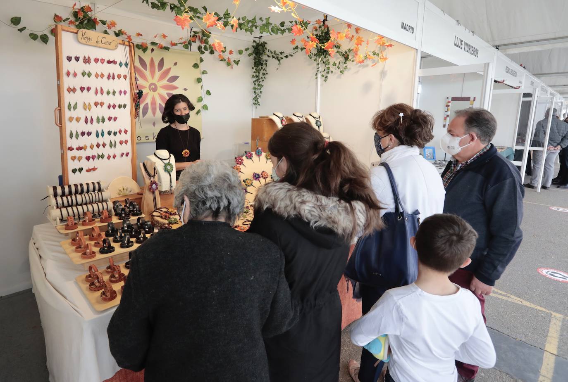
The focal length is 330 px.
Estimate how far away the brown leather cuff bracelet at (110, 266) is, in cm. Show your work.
Endpoints: (112, 257), (107, 273)
True size: about 7.7 cm
Apparent size = sqrt((112 - 107)^2 + (273 - 257)^2) = 17 px
Distance from the camera = focal length * true size / apparent size = 330 * 7.7 / 17 = 149.5 cm
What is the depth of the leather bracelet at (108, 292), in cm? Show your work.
Endpoints: (108, 281), (108, 302)
True size: about 8.5 cm
Apparent size = 302 - 281 = 21 px
Distance from the camera = focal length * true size / apparent size = 330 * 8.5 / 21 = 133.6 cm
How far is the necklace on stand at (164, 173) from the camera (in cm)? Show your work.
Endpoints: (162, 149), (170, 192)
True size: about 31.0 cm
Apparent size = sqrt((170 - 162)^2 + (192 - 149)^2) = 44 px
Distance from the camera = focal length * true size / apparent size = 330 * 31.0 / 44 = 232.5 cm
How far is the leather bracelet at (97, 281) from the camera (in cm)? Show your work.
Endpoints: (96, 272), (96, 291)
True size: about 8.5 cm
Apparent size = 291 - 272 = 19 px
Distance from the camera = focal length * true size / apparent size = 330 * 8.5 / 19 = 147.6 cm
